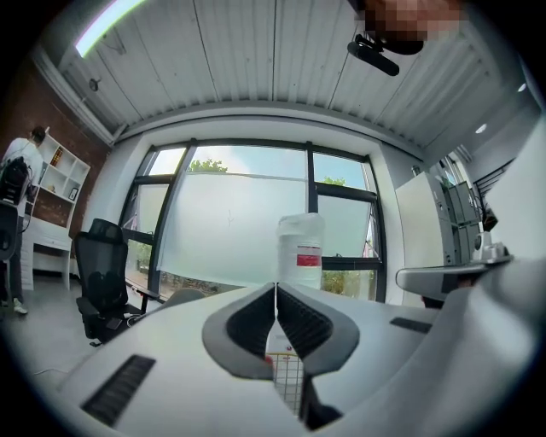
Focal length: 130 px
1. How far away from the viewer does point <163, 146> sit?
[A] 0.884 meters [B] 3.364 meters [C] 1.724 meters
C
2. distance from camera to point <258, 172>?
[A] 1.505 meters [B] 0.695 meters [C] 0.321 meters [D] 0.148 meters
A
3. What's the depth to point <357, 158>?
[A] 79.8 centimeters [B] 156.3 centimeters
B
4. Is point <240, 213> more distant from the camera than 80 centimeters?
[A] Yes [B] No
A
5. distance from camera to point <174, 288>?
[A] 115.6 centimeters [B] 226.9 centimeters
A
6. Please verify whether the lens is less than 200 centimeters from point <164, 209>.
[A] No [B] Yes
B
